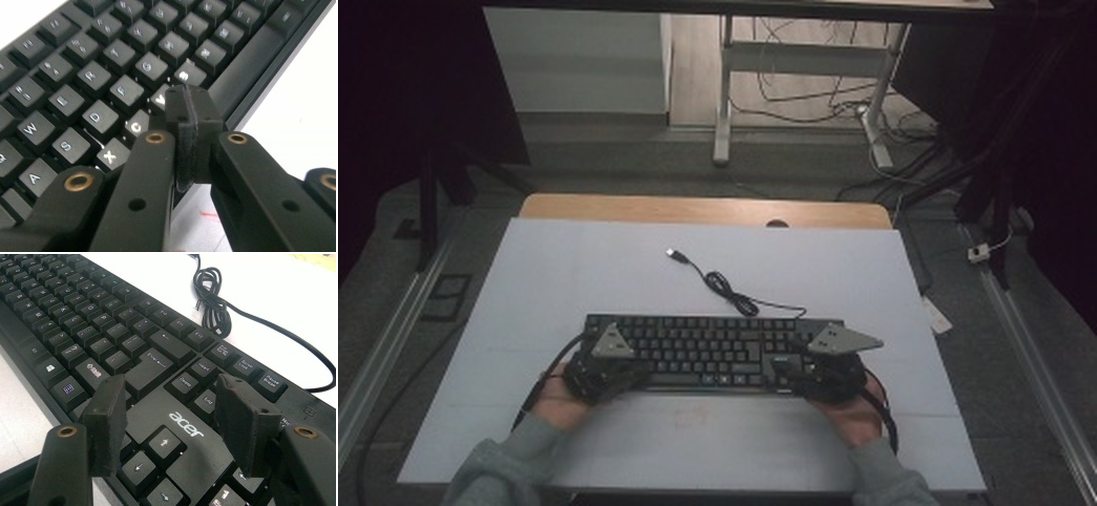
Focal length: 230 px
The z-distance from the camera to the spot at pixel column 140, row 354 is 16.5 centimetres.
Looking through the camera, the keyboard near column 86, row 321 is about 18.6 centimetres away.
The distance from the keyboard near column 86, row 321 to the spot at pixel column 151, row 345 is 6.2 centimetres.
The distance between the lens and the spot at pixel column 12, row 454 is 13.1 centimetres.
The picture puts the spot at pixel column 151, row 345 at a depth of 17.2 centimetres.
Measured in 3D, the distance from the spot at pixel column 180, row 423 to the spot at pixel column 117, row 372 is 5.5 centimetres.
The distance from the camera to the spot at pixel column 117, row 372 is 15.2 centimetres.
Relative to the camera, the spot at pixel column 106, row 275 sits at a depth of 22.4 centimetres.
